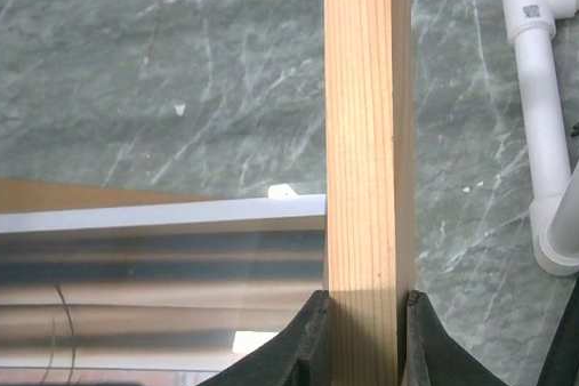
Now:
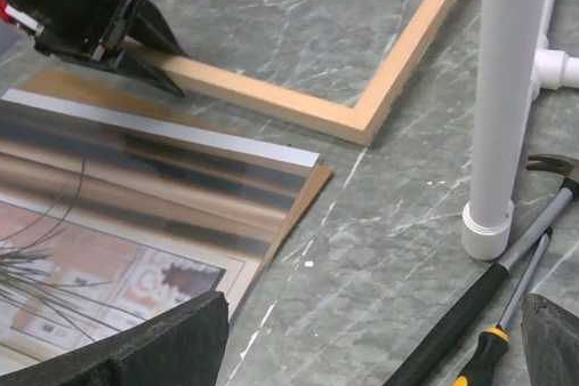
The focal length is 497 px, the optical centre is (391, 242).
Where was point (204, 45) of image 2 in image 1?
[120, 83]
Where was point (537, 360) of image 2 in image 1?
on the gripper
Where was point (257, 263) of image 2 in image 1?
hidden
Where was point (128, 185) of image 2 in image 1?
[124, 302]
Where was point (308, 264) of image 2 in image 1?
hidden
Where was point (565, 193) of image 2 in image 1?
out of view
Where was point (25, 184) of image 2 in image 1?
[7, 337]
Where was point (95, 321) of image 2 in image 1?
out of view
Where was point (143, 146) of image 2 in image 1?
[116, 247]
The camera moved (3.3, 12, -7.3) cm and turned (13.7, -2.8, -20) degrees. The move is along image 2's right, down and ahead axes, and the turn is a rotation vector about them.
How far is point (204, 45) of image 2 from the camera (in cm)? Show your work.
Match in image 1: (120, 83)
Lens distortion: small
Corrected for the turn = (120, 83) rotated by (-13.7, 2.8, 20) degrees = (211, 136)
Parallax in y = 136 − 45 = 91 px
Pixels from centre = 136 − 242 = -106 px
Depth = (focal length × move down − pixels from centre × move ahead) ÷ parallax = (497 × 12 − (-106) × (-7.3)) ÷ 91 = (5964 − 773.8) ÷ 91 = 5190.2 ÷ 91 = 57.0 cm
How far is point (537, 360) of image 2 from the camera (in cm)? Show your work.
Match in image 1: it moves with the camera, so can't triangulate
Estimated depth ≈ 13.0 cm
